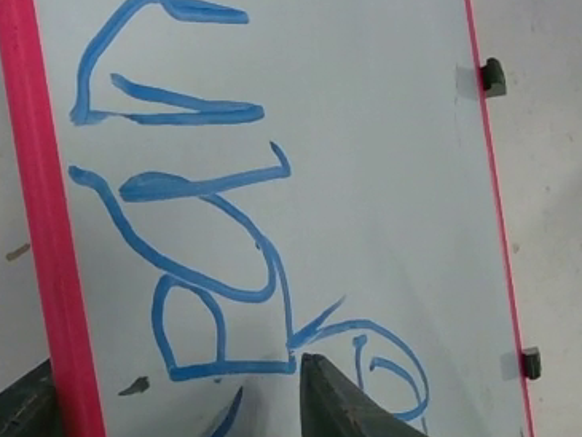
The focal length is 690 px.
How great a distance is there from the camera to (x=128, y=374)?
0.409ft

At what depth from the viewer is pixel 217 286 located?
151 millimetres

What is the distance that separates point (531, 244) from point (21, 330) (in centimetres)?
29.0

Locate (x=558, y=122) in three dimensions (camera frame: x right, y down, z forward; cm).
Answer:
(15.8, -5.6, 43.7)

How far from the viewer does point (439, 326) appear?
27.4cm

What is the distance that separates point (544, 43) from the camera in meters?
0.438

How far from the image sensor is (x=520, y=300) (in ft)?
1.337

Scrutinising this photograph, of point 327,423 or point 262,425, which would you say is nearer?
point 327,423

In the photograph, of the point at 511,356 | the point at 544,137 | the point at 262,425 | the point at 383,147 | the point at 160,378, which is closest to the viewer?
the point at 160,378

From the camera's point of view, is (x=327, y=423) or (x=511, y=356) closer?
(x=327, y=423)

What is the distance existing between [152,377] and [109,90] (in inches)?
2.22

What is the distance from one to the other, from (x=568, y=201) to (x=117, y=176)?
361mm

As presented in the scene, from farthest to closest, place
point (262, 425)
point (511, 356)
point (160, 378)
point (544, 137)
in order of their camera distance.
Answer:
point (544, 137) > point (511, 356) > point (262, 425) > point (160, 378)

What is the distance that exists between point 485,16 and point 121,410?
35.9 centimetres

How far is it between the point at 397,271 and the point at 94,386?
144mm

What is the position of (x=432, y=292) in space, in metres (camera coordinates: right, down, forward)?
(0.054, 0.029, 0.272)

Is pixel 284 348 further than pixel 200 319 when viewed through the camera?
Yes

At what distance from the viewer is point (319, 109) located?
20.6cm

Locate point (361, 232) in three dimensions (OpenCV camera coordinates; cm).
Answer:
(2.1, 0.5, 22.0)

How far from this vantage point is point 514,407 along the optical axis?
357mm

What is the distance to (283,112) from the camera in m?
0.187

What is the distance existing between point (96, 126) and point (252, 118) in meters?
0.053

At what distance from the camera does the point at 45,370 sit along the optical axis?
120mm
